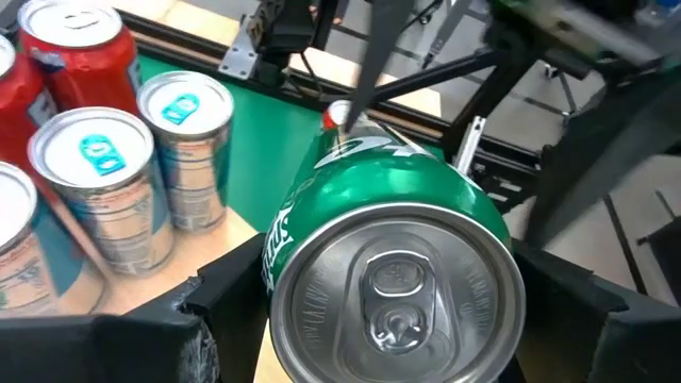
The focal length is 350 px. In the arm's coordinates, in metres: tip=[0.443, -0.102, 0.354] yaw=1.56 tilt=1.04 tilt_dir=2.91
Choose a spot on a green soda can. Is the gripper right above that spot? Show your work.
Green soda can: pixel (391, 275)
Spot straight below the gripper: (268, 370)
Offset right in the picture ≈ -0.011 m, after correcting for the viewing angle (in raw pixels, the point is right of the landing spot)
Offset up in the picture ≈ -0.021 m, after correcting for the viewing angle (in raw pixels, the point is above the landing spot)
Picture right, in the arm's axes = (cos(yaw), sin(yaw)) = (cos(1.56), sin(1.56)) = (0.011, 1.000)
Picture up, in the arm's axes = (-sin(yaw), cos(yaw)) = (-1.000, 0.011)
Move = offset right × picture right + offset up × picture up = -0.011 × (0.011, 1.000) + (-0.021) × (-1.000, 0.011) = (0.021, -0.011) m
Target = tip + move = (0.443, -0.102) + (0.021, -0.011) = (0.464, -0.113) m
Distance to move = √(0.021² + (-0.011)²) = 0.024 m
Lined up (within 0.02 m)? 0.024 ≥ 0.02, so no
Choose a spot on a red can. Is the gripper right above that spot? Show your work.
Red can: pixel (75, 35)
Spot straight below the gripper: (268, 370)
Offset right in the picture ≈ -0.168 m
Offset up in the picture ≈ 0.163 m
Picture right, in the arm's axes = (cos(yaw), sin(yaw)) = (cos(1.56), sin(1.56)) = (0.011, 1.000)
Picture up, in the arm's axes = (-sin(yaw), cos(yaw)) = (-1.000, 0.011)
Move = offset right × picture right + offset up × picture up = -0.168 × (0.011, 1.000) + 0.163 × (-1.000, 0.011) = (-0.165, -0.166) m
Target = tip + move = (0.443, -0.102) + (-0.165, -0.166) = (0.278, -0.268) m
Distance to move = √((-0.165)² + (-0.166)²) = 0.234 m
Lined up (within 0.02 m)? 0.234 ≥ 0.02, so no
